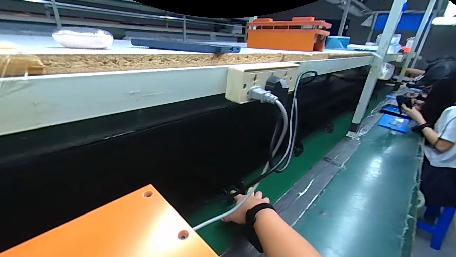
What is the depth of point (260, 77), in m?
0.326
